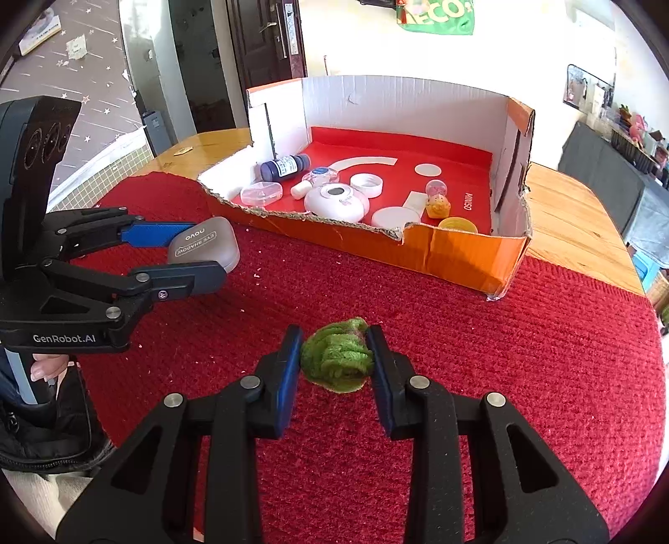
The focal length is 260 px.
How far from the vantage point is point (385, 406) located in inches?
2.84

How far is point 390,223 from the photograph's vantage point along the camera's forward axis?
200mm

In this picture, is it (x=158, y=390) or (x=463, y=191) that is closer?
(x=158, y=390)

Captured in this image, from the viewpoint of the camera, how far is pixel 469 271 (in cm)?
14.8

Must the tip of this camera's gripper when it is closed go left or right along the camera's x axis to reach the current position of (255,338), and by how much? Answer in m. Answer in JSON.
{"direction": "left", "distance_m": 0.046}

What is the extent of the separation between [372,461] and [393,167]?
27.9 cm

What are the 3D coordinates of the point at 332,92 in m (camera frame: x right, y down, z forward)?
(0.004, -0.224, 0.268)

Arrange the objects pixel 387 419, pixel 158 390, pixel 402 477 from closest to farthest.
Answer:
pixel 387 419
pixel 402 477
pixel 158 390

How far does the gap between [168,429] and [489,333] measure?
0.17 metres

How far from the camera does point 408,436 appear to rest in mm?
64

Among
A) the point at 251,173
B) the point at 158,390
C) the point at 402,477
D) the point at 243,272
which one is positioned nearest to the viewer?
the point at 402,477

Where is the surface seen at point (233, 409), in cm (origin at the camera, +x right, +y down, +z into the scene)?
(-2.7, 3.9, 6.3)

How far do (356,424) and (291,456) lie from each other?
0.04 meters

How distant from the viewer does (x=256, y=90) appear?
9.58 inches

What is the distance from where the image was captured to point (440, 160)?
27.8 cm

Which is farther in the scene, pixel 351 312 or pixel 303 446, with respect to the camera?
pixel 351 312

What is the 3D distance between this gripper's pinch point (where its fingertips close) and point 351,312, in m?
0.03

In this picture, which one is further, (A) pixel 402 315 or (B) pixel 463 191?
(B) pixel 463 191

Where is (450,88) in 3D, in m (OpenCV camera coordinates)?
(0.136, -0.206, 0.213)

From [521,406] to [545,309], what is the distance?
0.08m

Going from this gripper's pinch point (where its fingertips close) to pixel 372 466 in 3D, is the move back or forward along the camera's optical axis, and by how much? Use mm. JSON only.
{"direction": "back", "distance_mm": 31}

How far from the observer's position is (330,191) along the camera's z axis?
196mm

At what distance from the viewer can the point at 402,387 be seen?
0.07 metres

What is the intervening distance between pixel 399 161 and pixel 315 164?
3.97 inches

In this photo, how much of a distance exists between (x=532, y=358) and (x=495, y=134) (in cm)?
24.7

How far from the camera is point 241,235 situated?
0.21 m

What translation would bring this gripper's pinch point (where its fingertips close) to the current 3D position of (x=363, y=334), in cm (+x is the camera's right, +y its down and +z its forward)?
(1.4, -1.0, -1.9)
